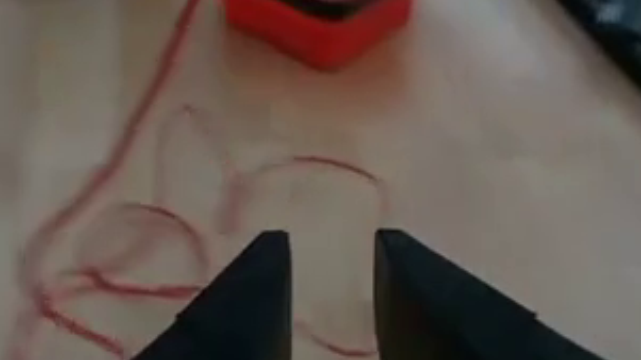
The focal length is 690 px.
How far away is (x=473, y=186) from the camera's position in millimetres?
350

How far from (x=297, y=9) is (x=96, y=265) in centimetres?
18.4

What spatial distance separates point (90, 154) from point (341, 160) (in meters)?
0.13

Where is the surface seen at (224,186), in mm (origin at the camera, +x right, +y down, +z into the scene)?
(-48, 3, 340)

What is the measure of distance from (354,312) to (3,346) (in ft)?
0.46

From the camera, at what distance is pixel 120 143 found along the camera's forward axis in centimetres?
35.8

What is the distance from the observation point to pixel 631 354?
0.28 metres

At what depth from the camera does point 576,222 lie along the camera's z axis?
335 mm

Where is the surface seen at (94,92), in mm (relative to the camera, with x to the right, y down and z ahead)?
(-131, -51, 389)

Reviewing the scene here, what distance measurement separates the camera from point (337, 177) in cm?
34.8

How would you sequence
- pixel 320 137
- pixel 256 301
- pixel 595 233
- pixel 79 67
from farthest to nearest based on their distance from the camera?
pixel 79 67 → pixel 320 137 → pixel 595 233 → pixel 256 301

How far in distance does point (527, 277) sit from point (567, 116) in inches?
4.94

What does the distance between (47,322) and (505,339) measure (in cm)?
24.6

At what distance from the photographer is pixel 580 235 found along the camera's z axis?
12.93 inches

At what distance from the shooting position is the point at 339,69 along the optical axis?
0.42m

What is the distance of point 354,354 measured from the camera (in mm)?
275

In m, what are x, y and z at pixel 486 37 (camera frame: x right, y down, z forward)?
(0.106, -0.092, 0.451)

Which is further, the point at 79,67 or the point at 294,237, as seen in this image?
the point at 79,67

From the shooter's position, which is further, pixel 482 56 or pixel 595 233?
pixel 482 56

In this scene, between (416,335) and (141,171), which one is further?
(141,171)

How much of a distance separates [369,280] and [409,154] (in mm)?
87

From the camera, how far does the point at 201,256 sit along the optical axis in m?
0.31

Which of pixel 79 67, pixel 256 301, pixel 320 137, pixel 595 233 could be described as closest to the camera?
pixel 256 301
